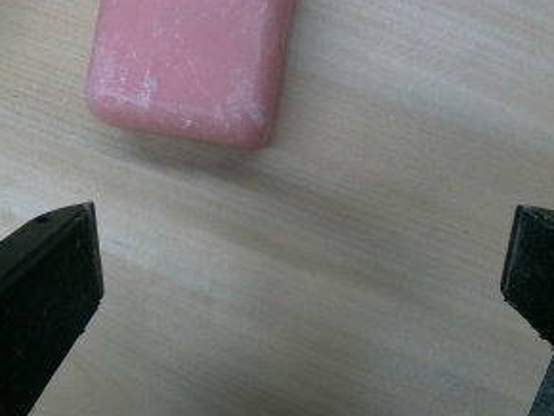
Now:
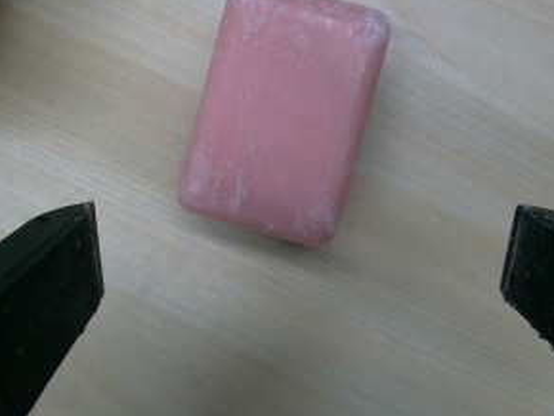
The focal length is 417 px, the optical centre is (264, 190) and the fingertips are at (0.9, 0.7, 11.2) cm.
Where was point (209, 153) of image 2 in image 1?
[111, 45]
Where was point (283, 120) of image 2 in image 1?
out of view
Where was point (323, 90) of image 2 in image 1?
out of view
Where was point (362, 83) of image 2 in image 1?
out of view
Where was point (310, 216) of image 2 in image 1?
[230, 104]
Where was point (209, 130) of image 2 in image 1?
[109, 19]
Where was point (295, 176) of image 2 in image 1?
[208, 59]
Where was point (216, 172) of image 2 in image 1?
[121, 65]
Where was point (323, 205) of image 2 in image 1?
[244, 89]
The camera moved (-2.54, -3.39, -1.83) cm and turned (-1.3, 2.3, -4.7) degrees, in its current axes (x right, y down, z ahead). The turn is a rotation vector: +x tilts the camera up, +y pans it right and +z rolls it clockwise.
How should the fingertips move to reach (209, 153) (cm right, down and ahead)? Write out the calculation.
Same point in image 1: (111, 45)
Lens distortion: small
With the camera's turn undone = (111, 45) rotated by (1.3, -2.3, 4.7) degrees = (103, 19)
Parallax in y = 19 - 153 = -134 px
Pixels from centre = 19 - 190 = -171 px
Depth = (focal length · move down - pixels from centre · move ahead) / parallax = (417 · (-3.39) - (-171) · (-1.83)) / (-134) = (-1413.63 - 312.93) / (-134) = -1726.56 / (-134) = 12.9 cm
Right of the camera = (x - centre x) · depth / focal length = (209 - 264) · 12.9 / 417 = -1.7 cm
Down from the camera = (y - centre y) · depth / focal length = (153 - 190) · 12.9 / 417 = -1.1 cm
From the fingertips = (right, down, depth) - fingertips = (-1.7, -1.1, 12.9) - (0.9, 0.7, 11.2) = (-2.6, -1.8, 1.7) cm
Between the fingers? no
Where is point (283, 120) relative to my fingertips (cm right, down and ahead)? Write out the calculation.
Same point in image 1: out of view, so can't triangulate
Estimated depth ≈ 12.6 cm
Right of the camera = (x - centre x) · depth / focal length = (283 - 264) · 12.6 / 417 = 0.6 cm
Down from the camera = (y - centre y) · depth / focal length = (120 - 190) · 12.6 / 417 = -2.1 cm
From the fingertips = (right, down, depth) - fingertips = (0.6, -2.1, 12.6) - (0.9, 0.7, 11.2) = (-0.3, -2.8, 1.4) cm
Between the fingers? no
